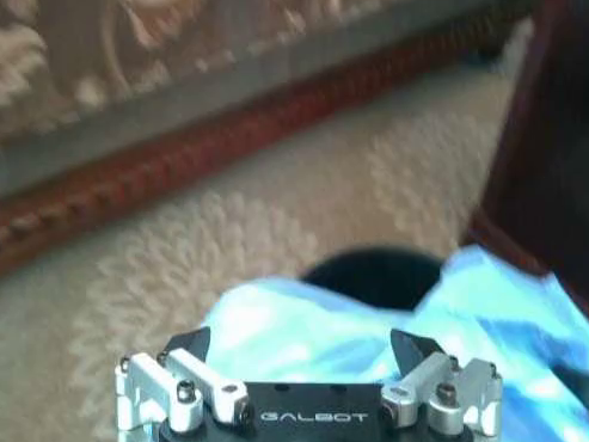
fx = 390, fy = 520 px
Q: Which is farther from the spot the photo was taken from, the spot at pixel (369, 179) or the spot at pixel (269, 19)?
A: spot at pixel (369, 179)
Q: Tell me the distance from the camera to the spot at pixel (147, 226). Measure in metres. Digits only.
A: 0.750
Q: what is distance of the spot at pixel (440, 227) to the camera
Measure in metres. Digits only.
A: 0.783
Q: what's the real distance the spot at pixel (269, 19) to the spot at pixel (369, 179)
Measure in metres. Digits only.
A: 0.382
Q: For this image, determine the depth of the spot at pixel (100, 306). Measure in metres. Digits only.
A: 0.642
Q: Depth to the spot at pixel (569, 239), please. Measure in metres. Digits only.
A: 0.594
